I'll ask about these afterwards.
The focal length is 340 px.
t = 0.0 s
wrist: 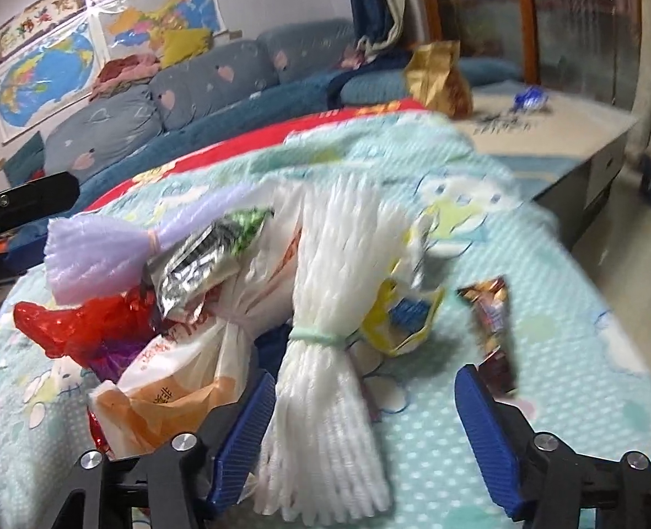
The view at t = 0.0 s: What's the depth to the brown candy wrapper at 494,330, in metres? 0.161m or so.
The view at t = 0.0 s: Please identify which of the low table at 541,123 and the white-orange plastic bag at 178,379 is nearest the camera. Going with the white-orange plastic bag.
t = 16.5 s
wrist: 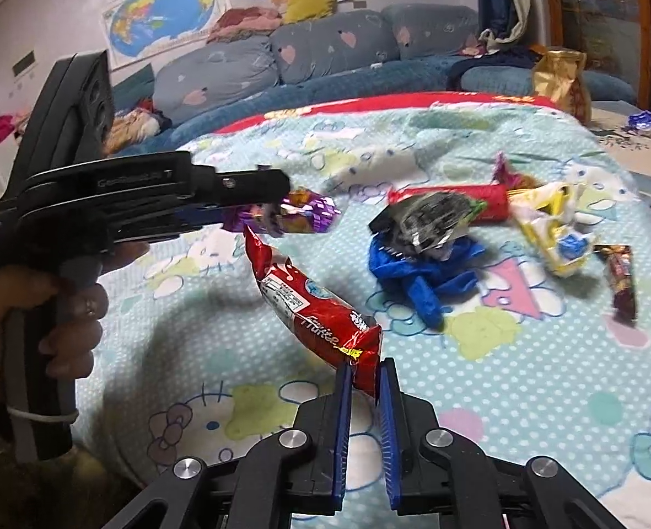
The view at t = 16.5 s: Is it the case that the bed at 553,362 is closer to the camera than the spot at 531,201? Yep
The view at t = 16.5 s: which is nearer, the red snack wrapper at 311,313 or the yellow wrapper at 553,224 The red snack wrapper is the nearer one.
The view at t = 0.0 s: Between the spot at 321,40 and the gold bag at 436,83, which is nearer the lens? The gold bag at 436,83 is nearer the lens.
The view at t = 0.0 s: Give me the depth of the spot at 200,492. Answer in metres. The spot at 200,492 sits about 0.061m away.
